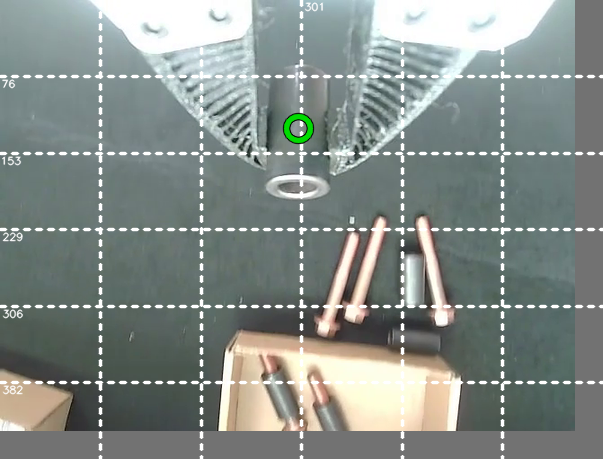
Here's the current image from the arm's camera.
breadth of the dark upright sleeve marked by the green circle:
1.8 centimetres.
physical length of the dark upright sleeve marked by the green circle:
4.2 centimetres.
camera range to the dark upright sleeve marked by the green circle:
12.1 centimetres.
